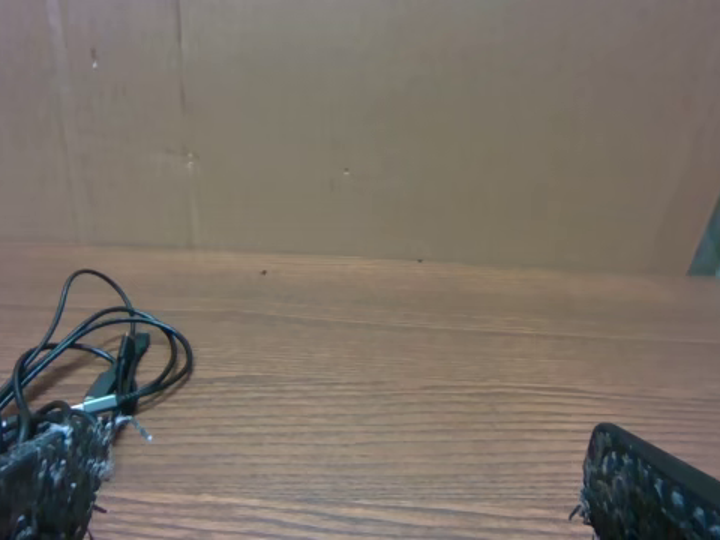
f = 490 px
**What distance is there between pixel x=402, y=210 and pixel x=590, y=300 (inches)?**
Taking depth into account, pixel x=402, y=210 and pixel x=590, y=300 are 9.6 inches apart.

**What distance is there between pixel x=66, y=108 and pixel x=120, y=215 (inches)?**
Taking depth into account, pixel x=66, y=108 and pixel x=120, y=215 are 5.4 inches apart.

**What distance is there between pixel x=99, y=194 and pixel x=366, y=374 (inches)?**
Taking depth into account, pixel x=99, y=194 and pixel x=366, y=374 are 16.6 inches apart.

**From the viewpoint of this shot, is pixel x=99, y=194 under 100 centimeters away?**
Yes

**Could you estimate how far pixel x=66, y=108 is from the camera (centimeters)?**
From the viewpoint of this photo, pixel x=66, y=108 is 56.0 centimeters away.

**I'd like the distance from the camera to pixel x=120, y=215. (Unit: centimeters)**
From the viewpoint of this photo, pixel x=120, y=215 is 61.3 centimeters away.

